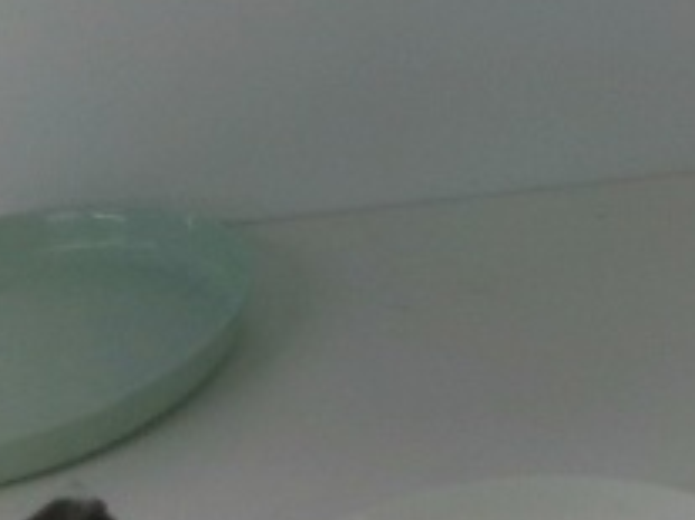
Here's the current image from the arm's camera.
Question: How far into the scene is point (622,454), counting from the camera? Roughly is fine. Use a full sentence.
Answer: The z-distance from the camera to point (622,454) is 47 cm.

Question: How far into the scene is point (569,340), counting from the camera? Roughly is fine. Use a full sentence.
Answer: The z-distance from the camera to point (569,340) is 54 cm.

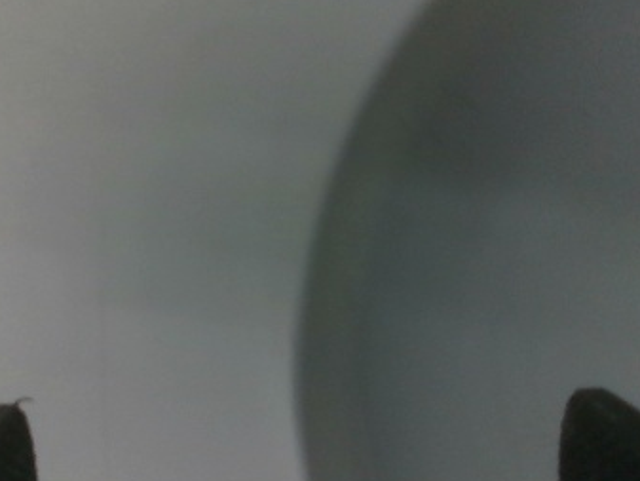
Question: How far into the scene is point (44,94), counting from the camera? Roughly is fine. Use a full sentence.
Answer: The z-distance from the camera to point (44,94) is 16 cm.

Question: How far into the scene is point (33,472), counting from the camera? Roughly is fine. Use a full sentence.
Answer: The z-distance from the camera to point (33,472) is 12 cm.

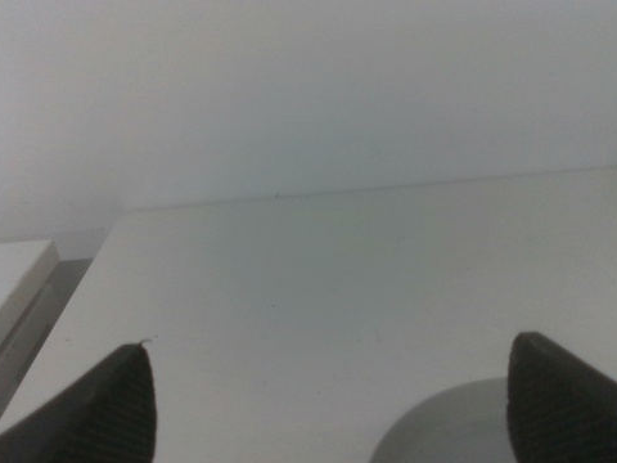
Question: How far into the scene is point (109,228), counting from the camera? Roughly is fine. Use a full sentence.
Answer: The z-distance from the camera to point (109,228) is 67 cm.

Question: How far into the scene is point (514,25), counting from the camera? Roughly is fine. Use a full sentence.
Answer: The z-distance from the camera to point (514,25) is 57 cm.

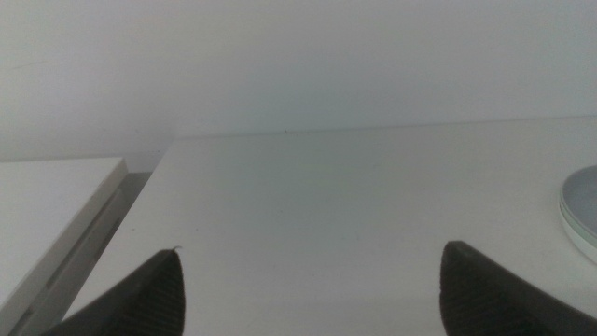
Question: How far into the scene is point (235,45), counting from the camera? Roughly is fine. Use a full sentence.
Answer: The z-distance from the camera to point (235,45) is 59 cm.

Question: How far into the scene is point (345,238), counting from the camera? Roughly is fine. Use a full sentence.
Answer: The z-distance from the camera to point (345,238) is 41 cm.

